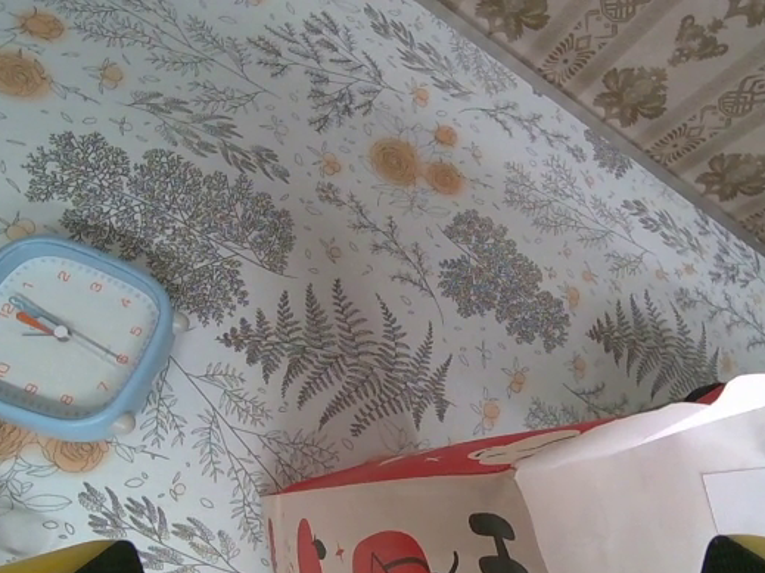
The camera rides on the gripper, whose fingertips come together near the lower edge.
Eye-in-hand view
Q1. From the wrist camera view, is the blue clock on the gripper's left side? Return a boolean.
A1. true

Q2. The blue clock: still ahead of the fingertips after they advance 100 mm in the direction they face? Return a boolean.
A2. true

